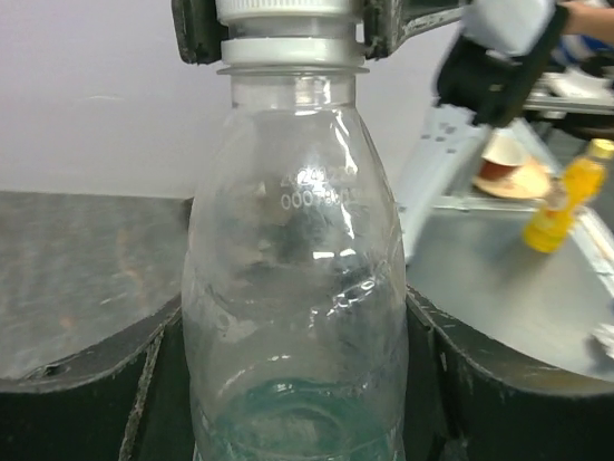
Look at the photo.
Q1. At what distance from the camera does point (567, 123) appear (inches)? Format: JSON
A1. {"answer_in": 56.7}

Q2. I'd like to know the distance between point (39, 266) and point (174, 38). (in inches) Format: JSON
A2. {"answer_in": 15.7}

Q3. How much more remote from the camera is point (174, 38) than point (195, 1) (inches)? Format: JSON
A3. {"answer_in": 22.4}

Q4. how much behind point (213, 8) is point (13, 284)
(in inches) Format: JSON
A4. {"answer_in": 21.2}

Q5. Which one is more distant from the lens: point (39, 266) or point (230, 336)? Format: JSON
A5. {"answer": "point (39, 266)"}

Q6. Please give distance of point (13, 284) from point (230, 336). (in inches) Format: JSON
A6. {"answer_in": 26.7}

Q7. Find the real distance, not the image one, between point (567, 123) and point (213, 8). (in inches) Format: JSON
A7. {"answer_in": 64.8}

